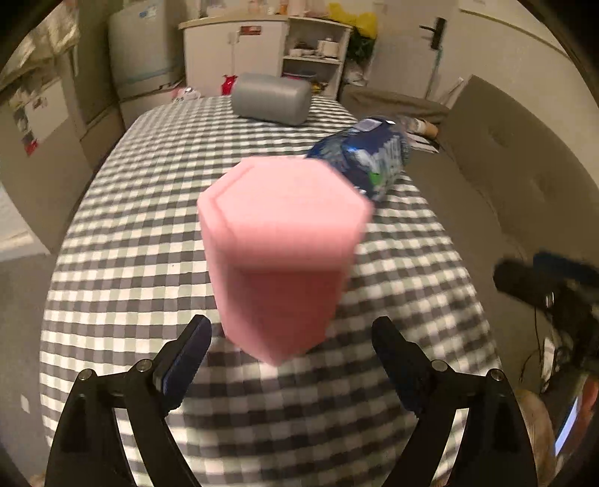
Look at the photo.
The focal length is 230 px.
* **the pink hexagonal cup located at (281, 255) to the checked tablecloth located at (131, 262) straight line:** 15.4cm
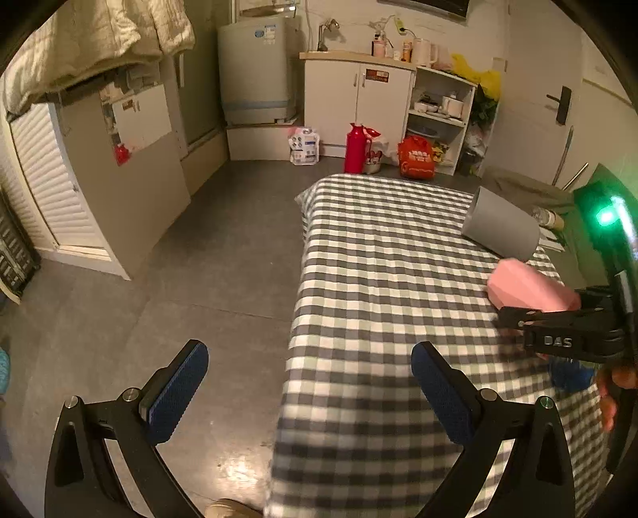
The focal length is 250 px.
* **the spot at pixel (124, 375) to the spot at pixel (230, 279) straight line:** 54.4cm
